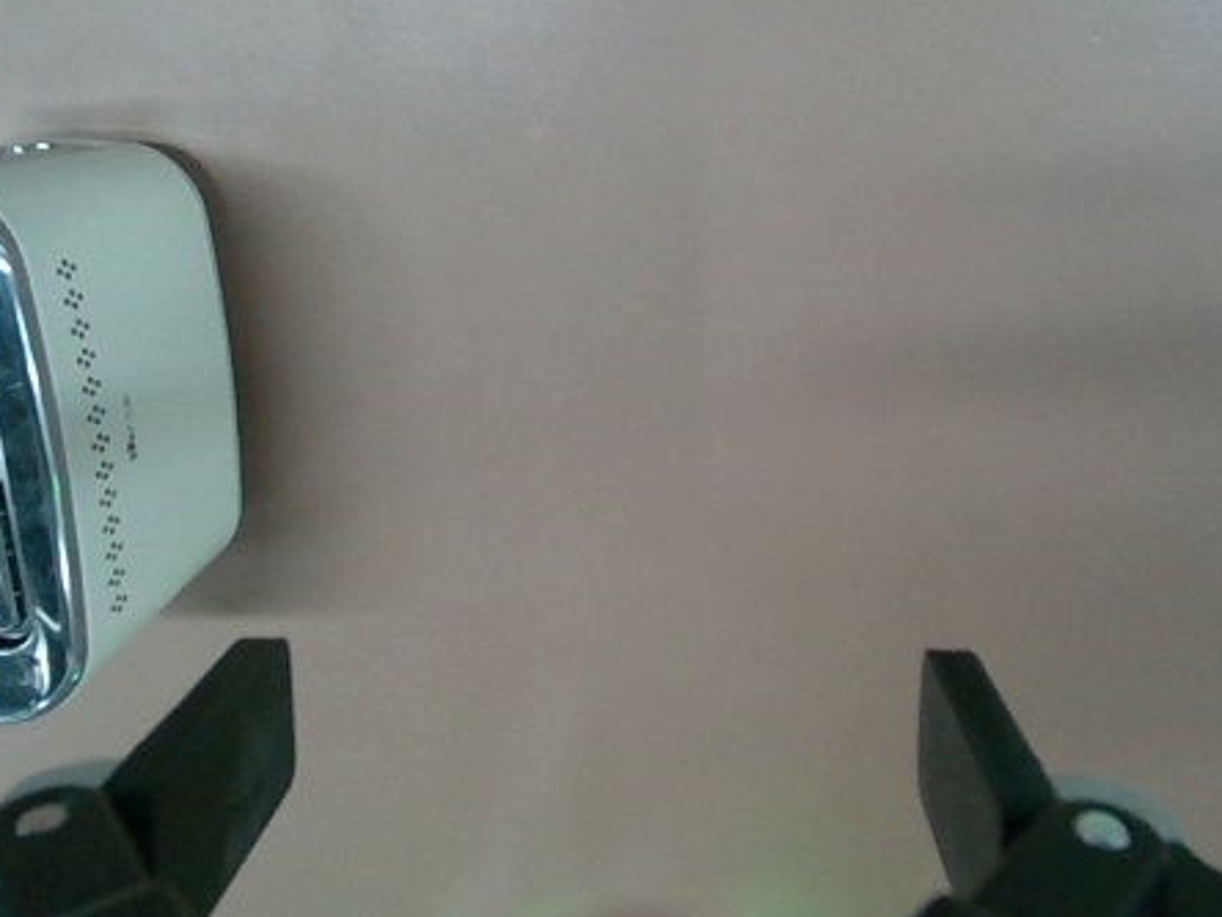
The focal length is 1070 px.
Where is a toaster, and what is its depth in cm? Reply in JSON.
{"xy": [9, 304], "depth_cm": 43.1}
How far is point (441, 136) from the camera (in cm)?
58.0
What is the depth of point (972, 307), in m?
0.58
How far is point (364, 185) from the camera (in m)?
0.59
